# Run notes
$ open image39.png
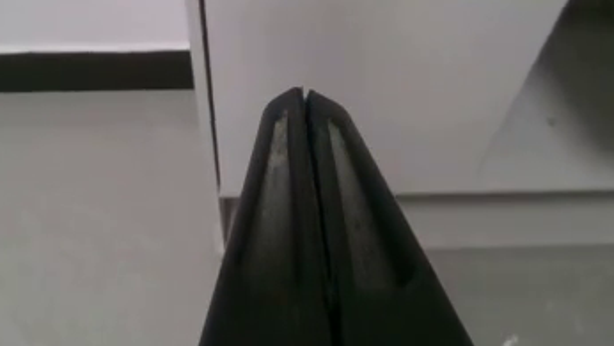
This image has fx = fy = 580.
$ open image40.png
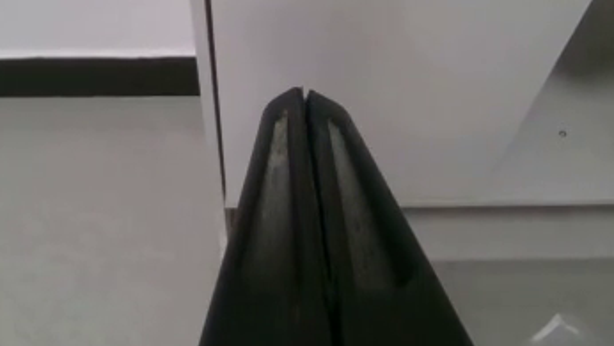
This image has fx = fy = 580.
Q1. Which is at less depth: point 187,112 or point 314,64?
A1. point 314,64

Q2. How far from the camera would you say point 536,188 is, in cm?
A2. 44.2 centimeters

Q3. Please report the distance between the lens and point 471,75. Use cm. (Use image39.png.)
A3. 33.2 centimeters

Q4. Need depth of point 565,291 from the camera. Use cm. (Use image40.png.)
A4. 52.6 centimeters

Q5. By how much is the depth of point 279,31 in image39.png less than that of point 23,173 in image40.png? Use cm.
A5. 23.6 centimeters

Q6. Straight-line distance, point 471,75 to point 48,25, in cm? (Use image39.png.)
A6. 37.6 centimeters

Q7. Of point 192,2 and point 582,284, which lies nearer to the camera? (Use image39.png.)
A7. point 192,2

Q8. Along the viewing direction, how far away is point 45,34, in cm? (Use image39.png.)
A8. 50.8 centimeters

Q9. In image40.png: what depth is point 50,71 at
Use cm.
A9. 52.9 centimeters

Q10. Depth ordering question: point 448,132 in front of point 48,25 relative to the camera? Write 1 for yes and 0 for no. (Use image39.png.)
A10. 1

